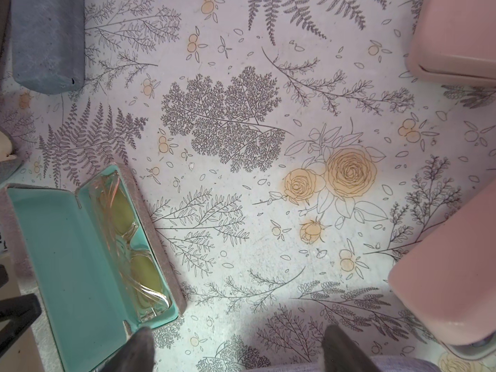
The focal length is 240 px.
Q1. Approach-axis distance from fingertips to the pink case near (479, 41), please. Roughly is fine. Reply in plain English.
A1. The approach depth from the fingertips to the pink case near (479, 41) is about 14 cm.

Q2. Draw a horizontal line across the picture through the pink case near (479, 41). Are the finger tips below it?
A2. Yes.

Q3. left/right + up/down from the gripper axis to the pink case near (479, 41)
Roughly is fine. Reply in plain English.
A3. The sideways and vertical offset from the gripper's axis to the pink case near (479, 41) is 17 cm to the right and 11 cm up.

